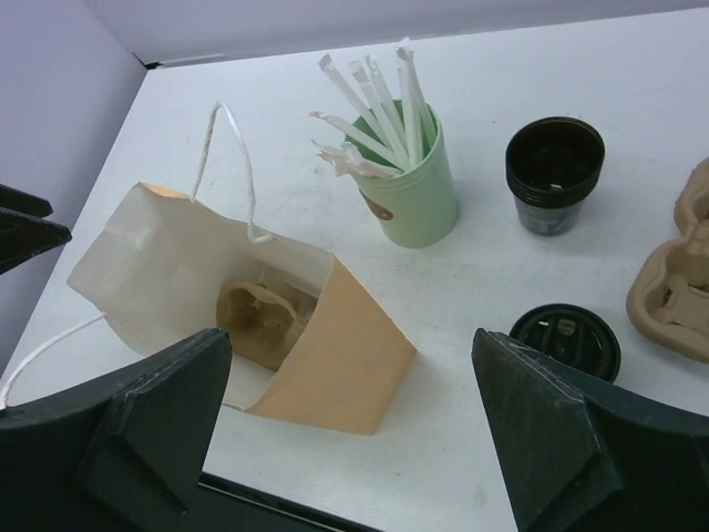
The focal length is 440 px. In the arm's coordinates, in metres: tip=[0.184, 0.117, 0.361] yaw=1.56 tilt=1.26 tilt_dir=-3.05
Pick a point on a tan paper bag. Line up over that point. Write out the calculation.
Tan paper bag: pixel (161, 261)
Where the gripper would land: (458, 400)
Error right in the picture ≈ -0.237 m
Error up in the picture ≈ 0.114 m
Picture right, in the arm's axes = (cos(yaw), sin(yaw)) = (cos(1.56), sin(1.56)) = (0.011, 1.000)
Picture up, in the arm's axes = (-sin(yaw), cos(yaw)) = (-1.000, 0.011)
Move = error right * picture right + error up * picture up = -0.237 * (0.011, 1.000) + 0.114 * (-1.000, 0.011) = (-0.117, -0.236) m
Goal = tip + move = (0.184, 0.117) + (-0.117, -0.236) = (0.067, -0.119) m
Distance to move = sqrt((-0.117)^2 + (-0.236)^2) = 0.263 m
Lined up before the move (within 0.02 m)? 0.263 >= 0.02, so no
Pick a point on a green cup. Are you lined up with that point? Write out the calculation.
Green cup: pixel (414, 204)
Where the gripper would land: (458, 400)
Error right in the picture ≈ -0.019 m
Error up in the picture ≈ 0.197 m
Picture right, in the arm's axes = (cos(yaw), sin(yaw)) = (cos(1.56), sin(1.56)) = (0.011, 1.000)
Picture up, in the arm's axes = (-sin(yaw), cos(yaw)) = (-1.000, 0.011)
Move = error right * picture right + error up * picture up = -0.019 * (0.011, 1.000) + 0.197 * (-1.000, 0.011) = (-0.197, -0.017) m
Goal = tip + move = (0.184, 0.117) + (-0.197, -0.017) = (-0.013, 0.100) m
Distance to move = sqrt((-0.197)^2 + (-0.017)^2) = 0.198 m
Lined up (within 0.02 m)? 0.198 >= 0.02, so no
